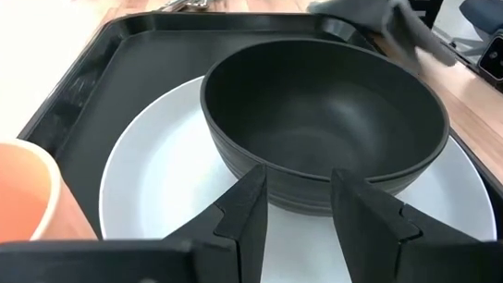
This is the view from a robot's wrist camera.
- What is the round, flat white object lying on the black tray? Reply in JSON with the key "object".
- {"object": "plate"}
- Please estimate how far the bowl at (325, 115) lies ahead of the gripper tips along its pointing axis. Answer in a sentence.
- Along the gripper's pointing direction, the bowl at (325, 115) lies ahead of the fingertips by 0.148 m.
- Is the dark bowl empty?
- Yes, it's empty
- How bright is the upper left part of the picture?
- Very bright, nearly washed out
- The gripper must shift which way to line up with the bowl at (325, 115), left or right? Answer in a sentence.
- From the hand's current position, the bowl at (325, 115) is to the right.
